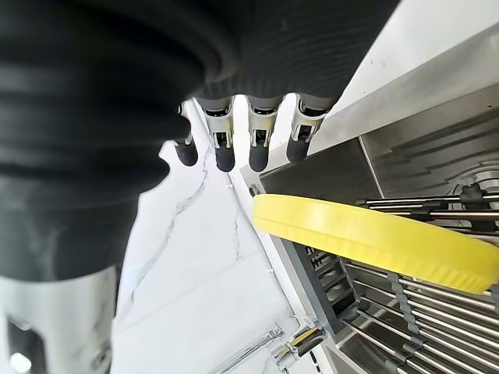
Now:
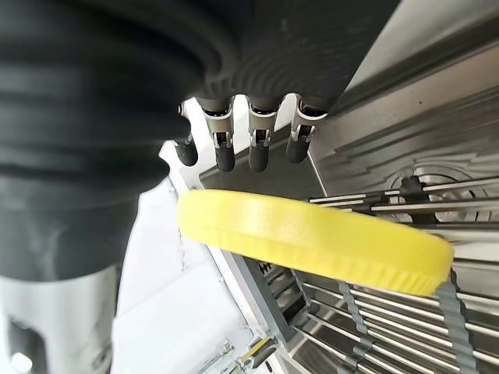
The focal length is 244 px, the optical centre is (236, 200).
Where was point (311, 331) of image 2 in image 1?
[360, 326]
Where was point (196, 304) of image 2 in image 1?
[248, 291]
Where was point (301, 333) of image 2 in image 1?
[350, 327]
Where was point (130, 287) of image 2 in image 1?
[192, 269]
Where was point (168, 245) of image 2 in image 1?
[225, 236]
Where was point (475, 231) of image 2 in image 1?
out of view
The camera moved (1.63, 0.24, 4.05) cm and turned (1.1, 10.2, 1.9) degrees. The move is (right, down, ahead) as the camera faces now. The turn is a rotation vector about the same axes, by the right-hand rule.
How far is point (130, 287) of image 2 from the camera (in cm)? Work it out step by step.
Same point in image 1: (192, 269)
Lens distortion: small
Corrected for the turn = (192, 269) rotated by (-1.1, -10.2, -1.9) degrees = (147, 280)
Disparity in x = 147 - 130 = 17 px
Pixels from centre = 147 - 236 = -89 px
Depth = (focal length × move right - pixels from centre × move ahead) / disparity = (244 × 1.63 - (-89) × 4.05) / 17 = (397.72 - (-360.45)) / 17 = 758.17 / 17 = 44.6 cm
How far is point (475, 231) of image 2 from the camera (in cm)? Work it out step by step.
Same point in image 1: out of view, so can't triangulate
Depth by eye ≈ 13.7 cm
